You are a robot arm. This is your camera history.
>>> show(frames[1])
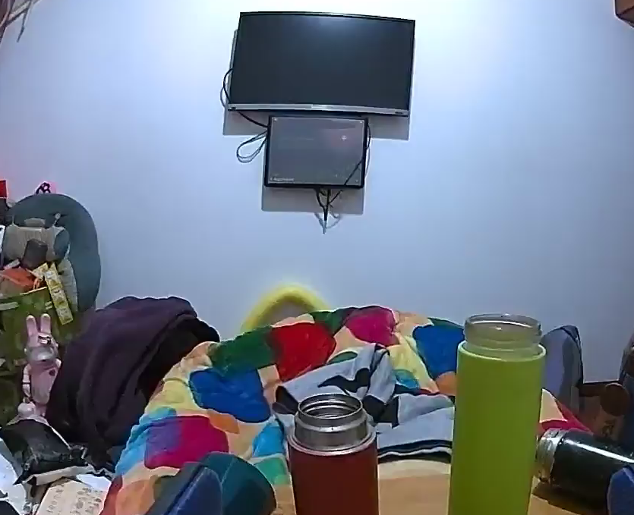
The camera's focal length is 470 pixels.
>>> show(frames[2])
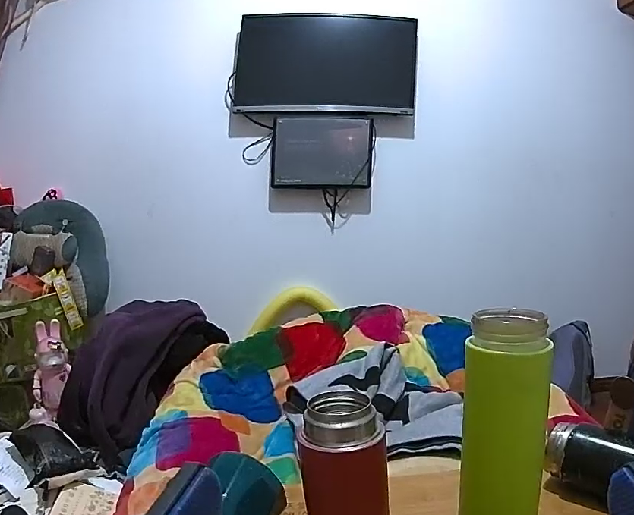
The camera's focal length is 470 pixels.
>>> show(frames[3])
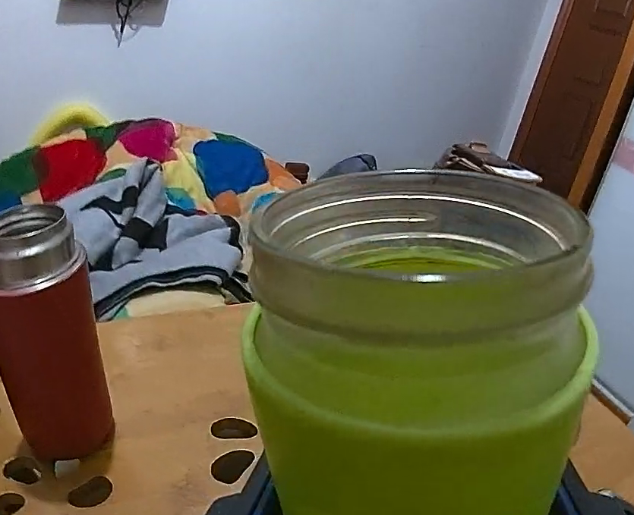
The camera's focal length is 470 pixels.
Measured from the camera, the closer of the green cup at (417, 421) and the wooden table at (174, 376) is the green cup.
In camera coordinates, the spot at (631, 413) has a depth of 119.7 cm.
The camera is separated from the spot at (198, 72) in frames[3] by 172.4 cm.
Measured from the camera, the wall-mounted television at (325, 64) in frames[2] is 183.7 cm away.
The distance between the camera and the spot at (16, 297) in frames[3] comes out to 17.1 cm.
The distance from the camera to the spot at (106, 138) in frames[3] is 83.8 cm.
